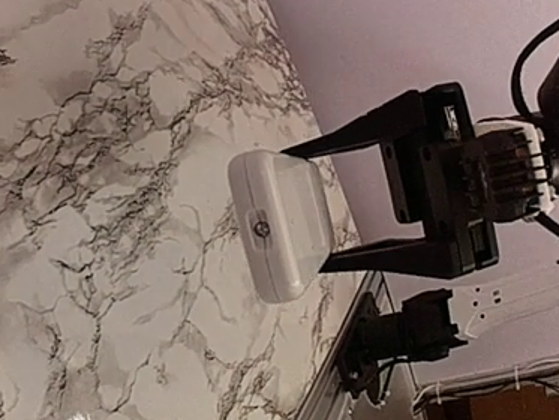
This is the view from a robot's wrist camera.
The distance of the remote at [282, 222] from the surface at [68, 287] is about 17.7 cm.
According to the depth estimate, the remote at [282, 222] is 16.7 cm from the camera.
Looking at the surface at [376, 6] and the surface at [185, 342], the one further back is the surface at [376, 6].
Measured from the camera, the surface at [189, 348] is 37.1 cm away.
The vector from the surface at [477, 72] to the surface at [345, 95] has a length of 21.8 cm.
